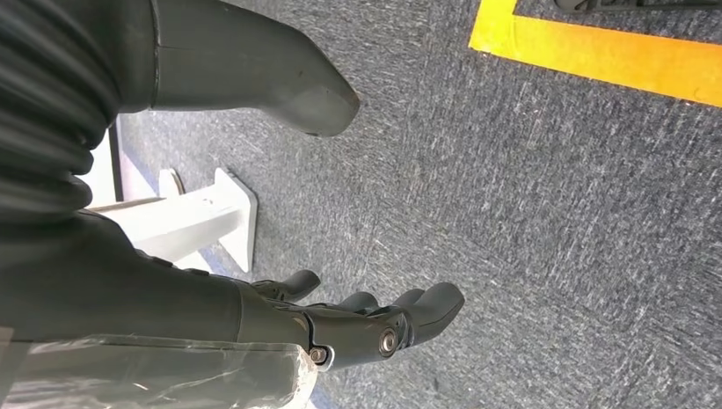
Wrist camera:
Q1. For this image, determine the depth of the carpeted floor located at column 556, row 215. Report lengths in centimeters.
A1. About 62.6 centimeters.

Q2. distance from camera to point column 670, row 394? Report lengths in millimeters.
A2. About 552 millimeters.

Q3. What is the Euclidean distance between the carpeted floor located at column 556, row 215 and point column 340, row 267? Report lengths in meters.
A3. About 0.605 meters.

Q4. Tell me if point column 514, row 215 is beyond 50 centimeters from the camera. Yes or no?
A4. Yes.

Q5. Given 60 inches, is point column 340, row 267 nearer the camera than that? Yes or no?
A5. Yes.

